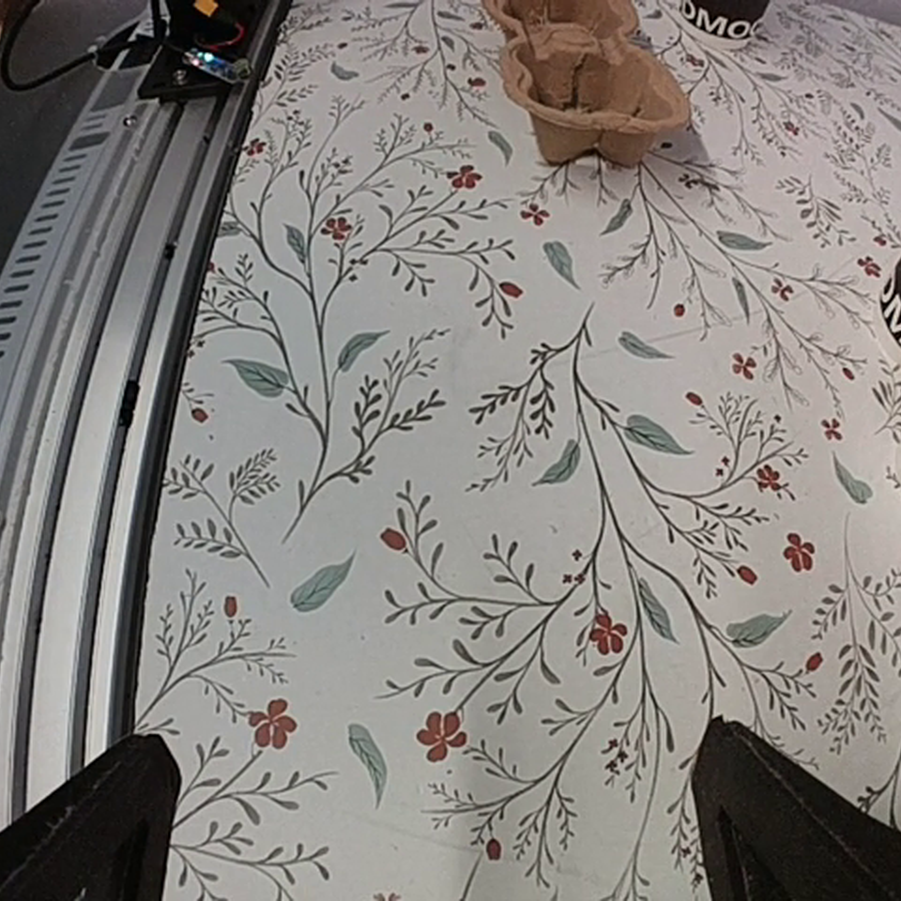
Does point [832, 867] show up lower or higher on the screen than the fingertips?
lower
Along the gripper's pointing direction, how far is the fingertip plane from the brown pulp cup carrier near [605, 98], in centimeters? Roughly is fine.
34
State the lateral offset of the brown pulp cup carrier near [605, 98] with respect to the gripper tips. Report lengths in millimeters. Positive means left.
-114
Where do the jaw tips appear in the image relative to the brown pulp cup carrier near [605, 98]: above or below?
below
